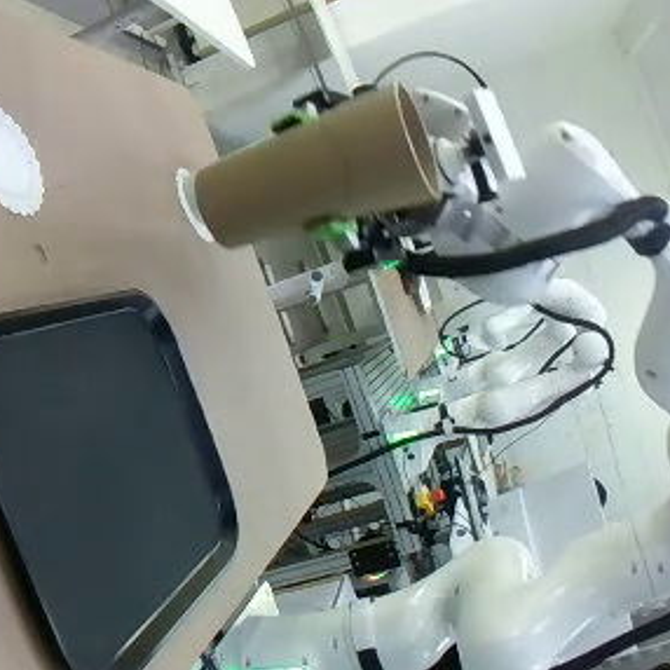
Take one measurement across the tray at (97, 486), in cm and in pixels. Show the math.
Physical size: about 26.5 cm
Edge pixels: (39, 308), (164, 639)
Size in the image = sqrt((164 - 39)^2 + (639 - 308)^2) = 354 px
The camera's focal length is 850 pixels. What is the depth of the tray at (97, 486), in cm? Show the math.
Depth = focal length * physical size / size in the image = 850 * 26.5 / 354 = 63.6 cm
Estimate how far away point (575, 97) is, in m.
4.351
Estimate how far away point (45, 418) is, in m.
0.590
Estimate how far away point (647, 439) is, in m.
3.858
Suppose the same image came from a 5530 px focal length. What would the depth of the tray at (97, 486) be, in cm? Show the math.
Depth = focal length * physical size / size in the image = 5530 * 26.5 / 354 = 414.0 cm
